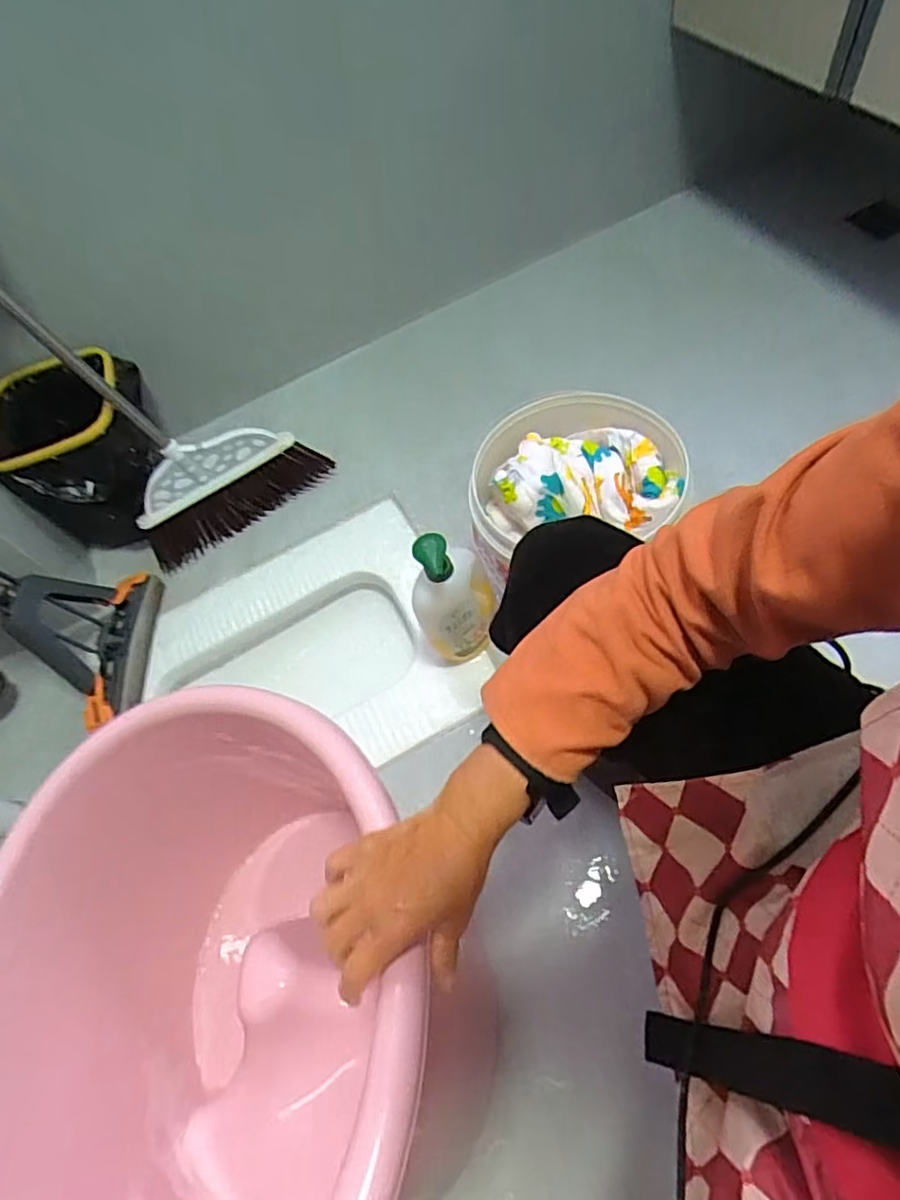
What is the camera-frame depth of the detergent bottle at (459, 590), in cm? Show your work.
Edges: (429, 532), (475, 658)
Actual size across the line of sight ~ 18.7 cm
Apparent size = sqrt((475 - 429)**2 + (658 - 532)**2) = 134 px
Focal length ~ 620 px
Depth = focal length * actual size / apparent size = 620 * 18.7 / 134 = 86.5 cm
